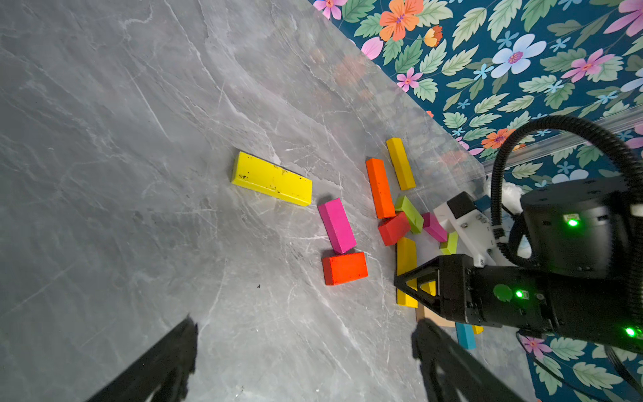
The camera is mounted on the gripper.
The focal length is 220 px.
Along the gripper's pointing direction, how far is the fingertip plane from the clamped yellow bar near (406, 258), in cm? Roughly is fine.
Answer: ~20 cm
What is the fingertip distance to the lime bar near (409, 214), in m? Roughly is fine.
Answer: ~0.32 m
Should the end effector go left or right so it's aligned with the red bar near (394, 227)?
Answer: right
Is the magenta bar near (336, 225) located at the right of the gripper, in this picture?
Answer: yes
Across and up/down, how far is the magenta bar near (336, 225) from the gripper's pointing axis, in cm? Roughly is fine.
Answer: 3 cm to the right / 6 cm down
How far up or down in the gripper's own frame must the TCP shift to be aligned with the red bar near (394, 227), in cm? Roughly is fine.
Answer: 10 cm down
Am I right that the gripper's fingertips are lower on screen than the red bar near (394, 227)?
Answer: yes
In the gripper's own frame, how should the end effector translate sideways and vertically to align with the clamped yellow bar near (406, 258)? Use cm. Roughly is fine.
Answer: 14 cm to the right / 13 cm down
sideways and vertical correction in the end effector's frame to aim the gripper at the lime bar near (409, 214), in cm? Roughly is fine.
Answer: 16 cm to the right / 10 cm down
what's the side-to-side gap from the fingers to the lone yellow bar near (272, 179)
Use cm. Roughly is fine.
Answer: 4 cm to the left
